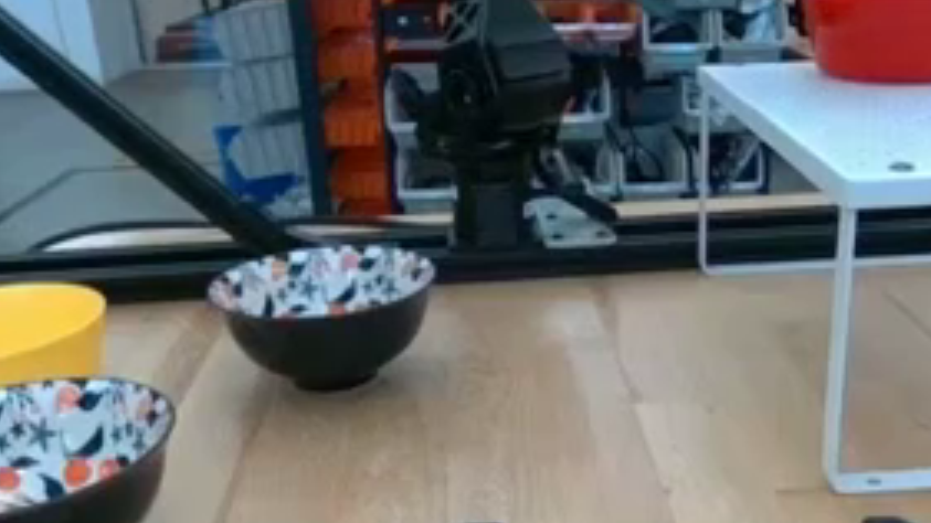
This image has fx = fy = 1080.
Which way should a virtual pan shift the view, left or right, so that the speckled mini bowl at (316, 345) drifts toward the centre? left
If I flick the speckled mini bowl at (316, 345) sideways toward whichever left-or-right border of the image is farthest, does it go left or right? right
